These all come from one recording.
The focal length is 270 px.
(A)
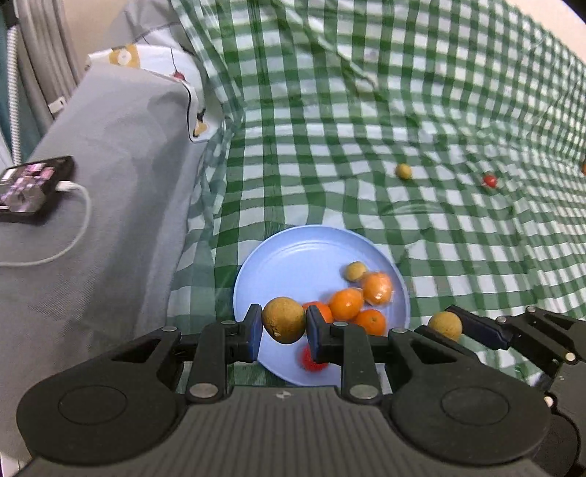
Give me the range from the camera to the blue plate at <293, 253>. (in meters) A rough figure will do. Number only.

0.33

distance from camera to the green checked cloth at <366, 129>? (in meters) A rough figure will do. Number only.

0.50

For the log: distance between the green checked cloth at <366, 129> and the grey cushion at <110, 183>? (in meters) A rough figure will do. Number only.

0.47

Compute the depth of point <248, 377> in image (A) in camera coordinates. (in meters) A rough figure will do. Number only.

0.26

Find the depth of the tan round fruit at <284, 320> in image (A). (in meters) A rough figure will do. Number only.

0.13

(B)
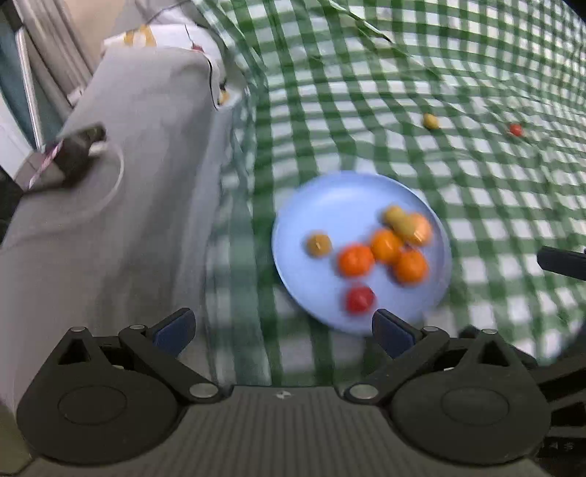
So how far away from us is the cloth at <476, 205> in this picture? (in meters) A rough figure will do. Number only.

0.32

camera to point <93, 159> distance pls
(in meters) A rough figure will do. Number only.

0.20

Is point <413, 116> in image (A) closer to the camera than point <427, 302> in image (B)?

no

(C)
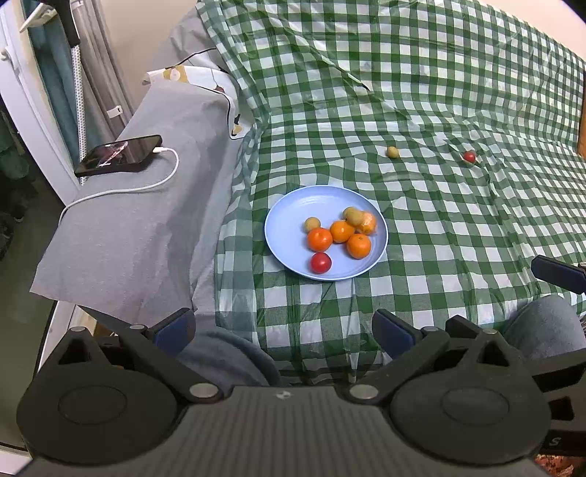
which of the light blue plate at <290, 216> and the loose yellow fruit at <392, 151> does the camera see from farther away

loose yellow fruit

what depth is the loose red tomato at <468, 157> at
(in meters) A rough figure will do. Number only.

0.54

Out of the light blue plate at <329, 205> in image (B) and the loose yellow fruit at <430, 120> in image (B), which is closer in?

light blue plate

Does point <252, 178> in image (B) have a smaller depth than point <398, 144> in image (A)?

yes

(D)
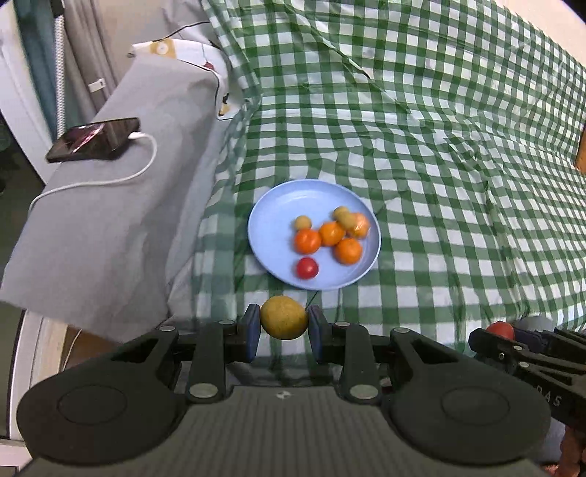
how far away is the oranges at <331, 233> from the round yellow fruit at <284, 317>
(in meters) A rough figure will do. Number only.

0.27

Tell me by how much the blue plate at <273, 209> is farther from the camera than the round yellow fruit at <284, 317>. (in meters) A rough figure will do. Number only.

0.30

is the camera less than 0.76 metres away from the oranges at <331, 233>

yes

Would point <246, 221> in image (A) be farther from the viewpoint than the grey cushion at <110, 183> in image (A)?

yes

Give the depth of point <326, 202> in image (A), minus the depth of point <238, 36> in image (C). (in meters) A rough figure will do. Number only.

-0.17

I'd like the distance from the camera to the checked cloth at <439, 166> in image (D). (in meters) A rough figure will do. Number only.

0.52

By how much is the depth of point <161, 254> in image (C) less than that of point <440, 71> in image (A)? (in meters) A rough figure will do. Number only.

0.15

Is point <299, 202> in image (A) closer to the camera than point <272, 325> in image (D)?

no

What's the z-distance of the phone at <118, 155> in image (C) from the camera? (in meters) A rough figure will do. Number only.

0.35

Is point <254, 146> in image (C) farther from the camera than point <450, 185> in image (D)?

yes

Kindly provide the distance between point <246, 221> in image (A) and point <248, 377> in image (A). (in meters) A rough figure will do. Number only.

0.19

